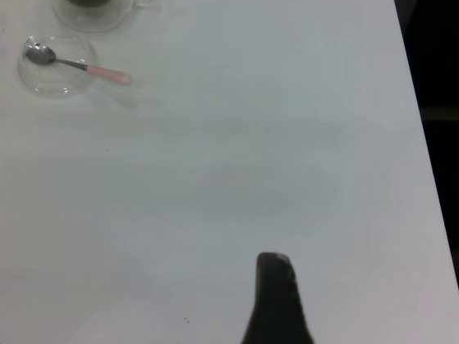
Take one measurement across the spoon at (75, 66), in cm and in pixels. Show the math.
Physical size ≈ 12.3 cm
Edges: (27, 50), (128, 84)
Size in pixels = √((128 − 27)² + (84 − 50)²) = 107 px
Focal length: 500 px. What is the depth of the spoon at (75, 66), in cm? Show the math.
Distance from the camera = focal length × physical size ÷ size in pixels = 500 × 12.3 ÷ 107 = 57.5 cm
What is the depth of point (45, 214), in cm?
48.3
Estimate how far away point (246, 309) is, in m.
0.45
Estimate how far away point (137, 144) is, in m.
0.52
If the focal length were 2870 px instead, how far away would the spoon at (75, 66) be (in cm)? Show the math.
Distance from the camera = focal length × physical size ÷ size in pixels = 2870 × 12.3 ÷ 107 = 329.9 cm
